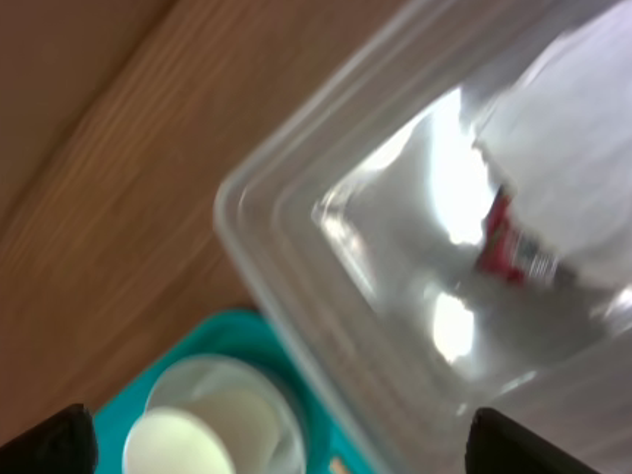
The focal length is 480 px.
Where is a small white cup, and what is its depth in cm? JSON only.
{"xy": [203, 442], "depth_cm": 26.1}
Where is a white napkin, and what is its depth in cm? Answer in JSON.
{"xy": [613, 135], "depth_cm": 21.2}
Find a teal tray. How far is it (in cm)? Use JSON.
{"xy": [235, 333], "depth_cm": 34.8}
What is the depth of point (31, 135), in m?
0.390
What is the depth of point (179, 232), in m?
0.370
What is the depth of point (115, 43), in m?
0.364
